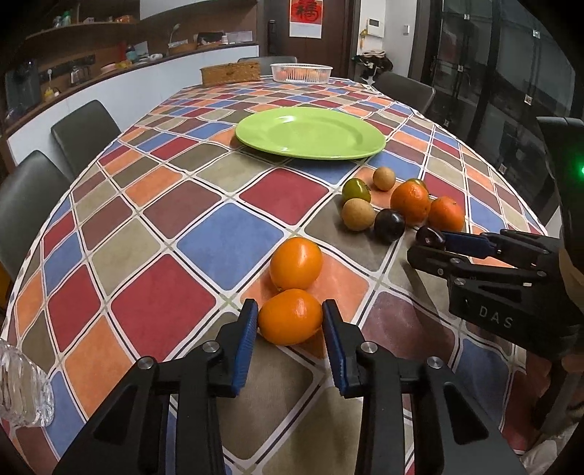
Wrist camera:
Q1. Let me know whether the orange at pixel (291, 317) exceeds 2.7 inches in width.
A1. No.

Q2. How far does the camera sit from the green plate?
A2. The camera is 12.2 inches from the green plate.

